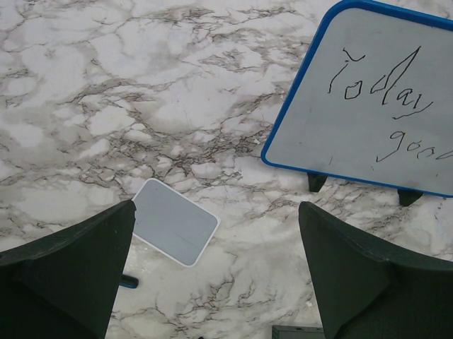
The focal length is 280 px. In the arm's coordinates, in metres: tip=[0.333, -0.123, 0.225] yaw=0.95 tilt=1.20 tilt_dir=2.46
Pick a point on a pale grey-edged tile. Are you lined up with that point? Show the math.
Pale grey-edged tile: pixel (175, 220)
Where the gripper would land if it went straight down: (199, 239)
Offset right in the image: about -0.029 m
Offset up in the image: about 0.021 m
Image right, in the arm's axes = (cos(yaw), sin(yaw)) = (cos(0.95), sin(0.95)) = (0.582, 0.813)
Image up, in the arm's axes = (-sin(yaw), cos(yaw)) = (-0.813, 0.582)
Move = offset right * image right + offset up * image up = -0.029 * (0.582, 0.813) + 0.021 * (-0.813, 0.582) = (-0.034, -0.011) m
New position = tip + move = (0.333, -0.123) + (-0.034, -0.011) = (0.299, -0.134) m
Length of the move = sqrt((-0.034)^2 + (-0.011)^2) = 0.036 m
Lined up (within 0.02 m)? 0.036 >= 0.02, so no
